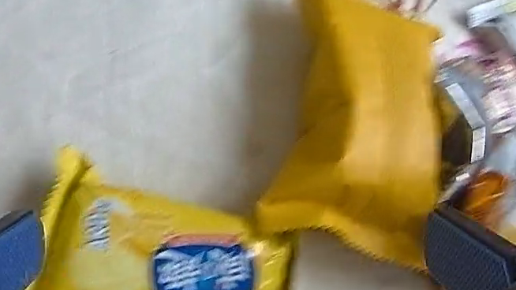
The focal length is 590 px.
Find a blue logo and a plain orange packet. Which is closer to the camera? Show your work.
Blue logo: pixel (158, 283), depth ~ 17.3 cm
Plain orange packet: pixel (360, 124), depth ~ 19.3 cm
Compare the depths: 17.3 < 19.3
Closer: blue logo
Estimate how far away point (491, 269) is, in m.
0.10
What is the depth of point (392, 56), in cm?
21.4
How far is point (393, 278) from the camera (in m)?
0.21
